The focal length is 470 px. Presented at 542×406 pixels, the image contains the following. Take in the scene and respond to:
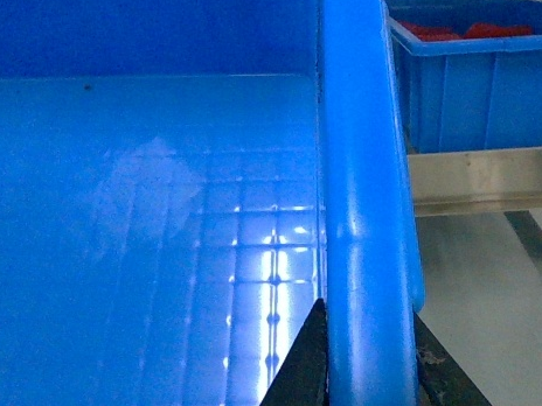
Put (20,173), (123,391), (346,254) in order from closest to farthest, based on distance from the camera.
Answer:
(346,254) < (123,391) < (20,173)

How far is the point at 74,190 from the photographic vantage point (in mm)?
289

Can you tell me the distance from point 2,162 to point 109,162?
0.07 meters

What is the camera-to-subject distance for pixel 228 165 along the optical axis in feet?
0.94

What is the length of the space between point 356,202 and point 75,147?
0.26 metres

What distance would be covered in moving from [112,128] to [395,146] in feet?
0.81

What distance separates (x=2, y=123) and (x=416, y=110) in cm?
53.2

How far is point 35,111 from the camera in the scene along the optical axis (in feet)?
1.05

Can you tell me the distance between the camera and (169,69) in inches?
12.55

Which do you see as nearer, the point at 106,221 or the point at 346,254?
the point at 346,254

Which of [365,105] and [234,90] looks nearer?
[365,105]

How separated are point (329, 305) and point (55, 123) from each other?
0.28 metres

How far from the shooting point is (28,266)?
0.27 meters

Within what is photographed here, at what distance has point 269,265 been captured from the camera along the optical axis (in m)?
0.25

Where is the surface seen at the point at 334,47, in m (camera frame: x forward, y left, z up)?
(0.110, -0.015, 0.037)

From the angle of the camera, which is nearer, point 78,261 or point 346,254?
point 346,254

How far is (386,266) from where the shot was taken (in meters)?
0.08

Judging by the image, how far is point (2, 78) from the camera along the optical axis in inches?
13.32

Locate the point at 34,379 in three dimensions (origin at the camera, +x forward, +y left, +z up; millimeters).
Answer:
(237, 113, -86)

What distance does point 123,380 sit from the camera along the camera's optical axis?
0.23 m

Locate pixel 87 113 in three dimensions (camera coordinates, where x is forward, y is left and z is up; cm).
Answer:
(31.5, 11.8, 5.8)

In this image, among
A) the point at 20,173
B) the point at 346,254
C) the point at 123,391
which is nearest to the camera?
the point at 346,254

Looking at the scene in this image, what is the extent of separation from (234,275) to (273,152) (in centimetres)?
8.1
